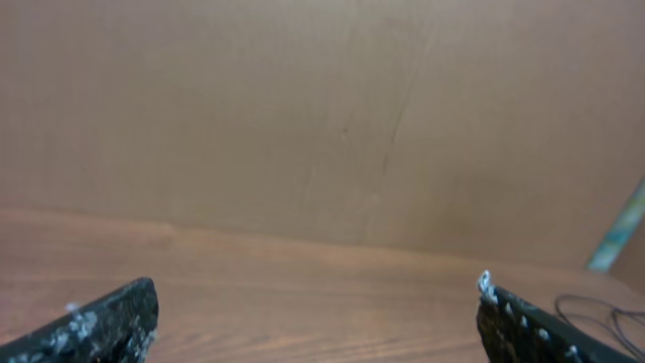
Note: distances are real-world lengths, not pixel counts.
the point at (x=382, y=16)–the point at (x=567, y=139) distance: 51.2 cm.
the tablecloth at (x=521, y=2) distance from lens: Not visible.
pixel of the brown wall: (x=323, y=112)
